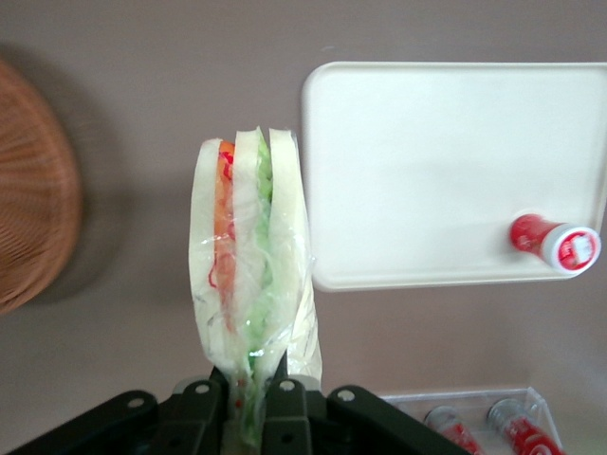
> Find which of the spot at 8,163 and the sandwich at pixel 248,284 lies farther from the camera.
That's the spot at 8,163.
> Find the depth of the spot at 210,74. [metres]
0.400 m, roughly.
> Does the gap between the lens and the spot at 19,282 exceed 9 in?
Yes
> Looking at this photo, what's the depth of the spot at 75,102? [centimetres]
I'd say 39.6 cm.
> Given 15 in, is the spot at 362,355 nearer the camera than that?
No
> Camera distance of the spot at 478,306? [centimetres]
It's roughly 49.3 cm from the lens.
